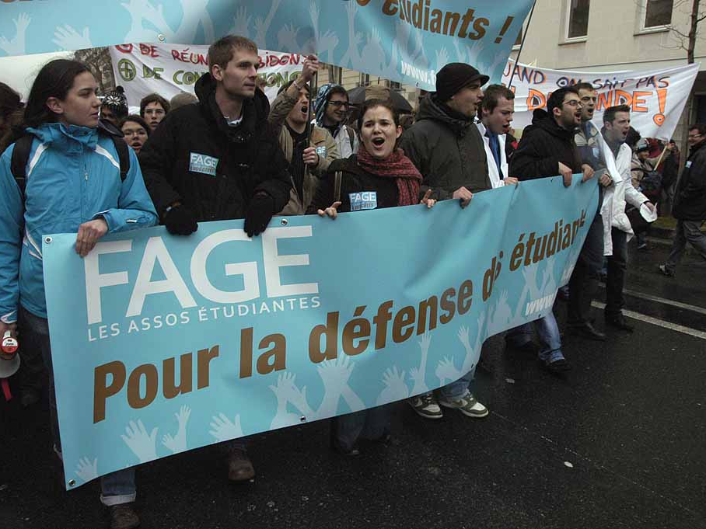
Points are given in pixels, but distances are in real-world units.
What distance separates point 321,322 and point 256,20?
57.1 inches

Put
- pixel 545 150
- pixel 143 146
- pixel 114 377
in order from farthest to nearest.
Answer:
pixel 545 150
pixel 143 146
pixel 114 377

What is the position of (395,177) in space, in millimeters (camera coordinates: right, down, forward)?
(216, -443, 3225)

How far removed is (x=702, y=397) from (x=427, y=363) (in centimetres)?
204

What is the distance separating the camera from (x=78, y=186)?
8.09 feet

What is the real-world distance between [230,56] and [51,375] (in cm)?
156

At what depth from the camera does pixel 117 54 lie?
7.49m

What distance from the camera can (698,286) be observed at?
7277 mm

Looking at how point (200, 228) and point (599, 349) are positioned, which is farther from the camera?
point (599, 349)

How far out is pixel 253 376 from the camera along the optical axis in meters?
2.72

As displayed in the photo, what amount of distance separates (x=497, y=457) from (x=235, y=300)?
1605 millimetres

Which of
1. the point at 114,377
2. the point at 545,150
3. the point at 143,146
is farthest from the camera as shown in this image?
the point at 545,150

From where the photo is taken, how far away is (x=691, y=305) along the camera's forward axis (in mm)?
6320

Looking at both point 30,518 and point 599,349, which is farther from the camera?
point 599,349

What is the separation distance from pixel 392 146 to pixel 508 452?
5.55ft

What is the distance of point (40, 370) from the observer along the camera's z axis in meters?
3.33

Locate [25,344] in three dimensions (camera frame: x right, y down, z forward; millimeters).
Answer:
(-1385, 338, 2678)

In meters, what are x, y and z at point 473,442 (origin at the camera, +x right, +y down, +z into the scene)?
(0.65, 0.96, 3.41)

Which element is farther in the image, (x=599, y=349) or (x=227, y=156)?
(x=599, y=349)

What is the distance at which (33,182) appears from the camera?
7.90 ft

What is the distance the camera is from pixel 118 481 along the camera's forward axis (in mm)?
2609

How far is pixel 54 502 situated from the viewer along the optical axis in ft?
9.30

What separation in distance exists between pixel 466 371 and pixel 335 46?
185cm
